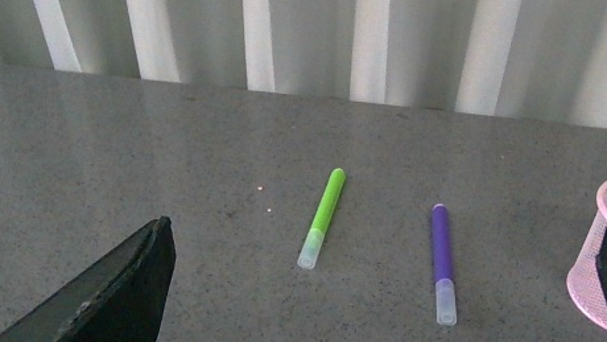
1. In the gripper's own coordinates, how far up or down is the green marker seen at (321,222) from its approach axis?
down: 25 centimeters
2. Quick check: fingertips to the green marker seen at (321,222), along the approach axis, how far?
31 centimeters
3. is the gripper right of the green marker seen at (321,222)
yes
